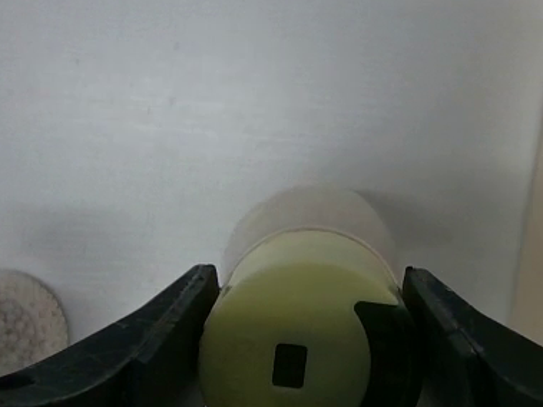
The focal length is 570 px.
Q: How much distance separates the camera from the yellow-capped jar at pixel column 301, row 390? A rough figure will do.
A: Estimated at 11 centimeters.
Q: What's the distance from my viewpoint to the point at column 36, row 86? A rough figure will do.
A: 27 centimeters, roughly.
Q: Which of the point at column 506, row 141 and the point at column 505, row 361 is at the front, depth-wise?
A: The nearer one is the point at column 505, row 361.
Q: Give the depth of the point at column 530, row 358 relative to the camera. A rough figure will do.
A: The depth is 8 centimeters.
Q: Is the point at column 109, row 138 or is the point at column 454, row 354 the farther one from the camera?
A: That's the point at column 109, row 138.
